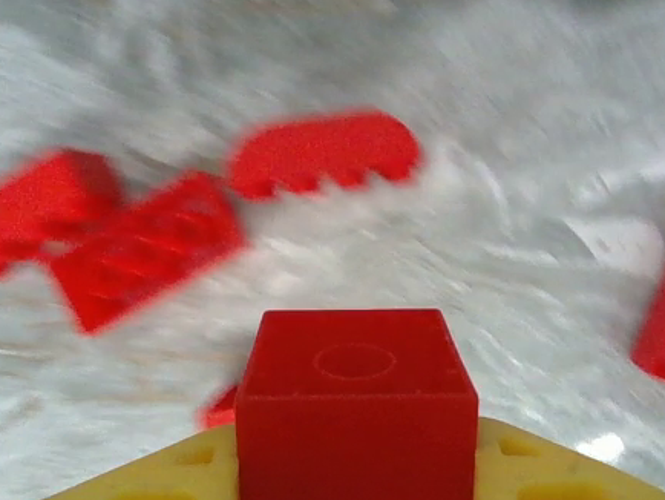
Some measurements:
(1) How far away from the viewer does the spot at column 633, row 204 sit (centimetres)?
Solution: ~20.5 centimetres.
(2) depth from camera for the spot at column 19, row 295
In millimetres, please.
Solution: ~235 millimetres.
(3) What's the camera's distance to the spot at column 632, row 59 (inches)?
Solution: ~7.9 inches.
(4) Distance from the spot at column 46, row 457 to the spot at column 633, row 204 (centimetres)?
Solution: ~24.0 centimetres.
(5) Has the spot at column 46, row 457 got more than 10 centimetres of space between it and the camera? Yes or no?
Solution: Yes.
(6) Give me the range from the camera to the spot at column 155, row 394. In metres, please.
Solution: ~0.231 metres.
